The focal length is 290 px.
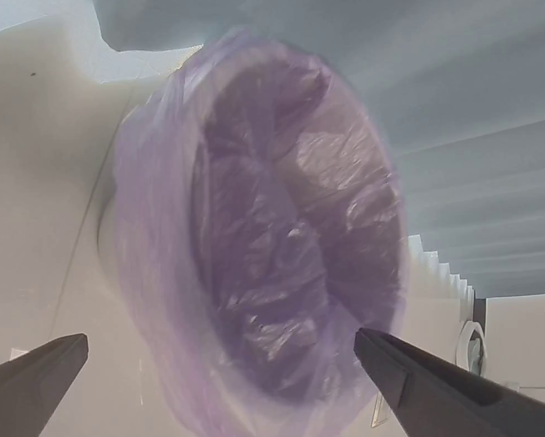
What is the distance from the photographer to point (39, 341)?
0.233 metres

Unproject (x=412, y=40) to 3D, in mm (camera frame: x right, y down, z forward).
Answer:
(160, -185, 269)

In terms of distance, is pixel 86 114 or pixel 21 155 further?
pixel 86 114

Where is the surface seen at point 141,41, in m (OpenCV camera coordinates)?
(-0.147, -0.208, 0.275)

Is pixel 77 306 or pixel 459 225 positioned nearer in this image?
pixel 77 306

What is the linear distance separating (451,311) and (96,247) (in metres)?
1.491

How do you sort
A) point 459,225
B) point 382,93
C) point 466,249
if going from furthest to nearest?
point 466,249 → point 459,225 → point 382,93

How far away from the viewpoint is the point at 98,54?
294 mm

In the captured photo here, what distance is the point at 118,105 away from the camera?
0.313 metres

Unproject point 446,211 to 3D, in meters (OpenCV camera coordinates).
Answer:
(0.394, -0.010, 0.615)

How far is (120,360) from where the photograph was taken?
0.318 m

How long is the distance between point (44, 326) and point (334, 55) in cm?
45.3

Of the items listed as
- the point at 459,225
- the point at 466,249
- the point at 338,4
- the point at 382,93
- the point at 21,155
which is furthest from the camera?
the point at 466,249

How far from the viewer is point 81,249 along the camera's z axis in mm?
272

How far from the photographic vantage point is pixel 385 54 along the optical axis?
0.961ft

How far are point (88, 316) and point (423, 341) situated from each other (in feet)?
3.548

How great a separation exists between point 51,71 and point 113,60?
0.087 meters

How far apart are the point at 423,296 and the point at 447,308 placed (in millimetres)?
364

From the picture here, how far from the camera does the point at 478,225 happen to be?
68.2 centimetres

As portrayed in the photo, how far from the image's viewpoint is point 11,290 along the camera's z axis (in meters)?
0.215

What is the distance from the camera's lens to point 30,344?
0.225m

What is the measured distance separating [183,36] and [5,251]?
326 millimetres

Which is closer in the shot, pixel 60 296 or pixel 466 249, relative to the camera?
pixel 60 296
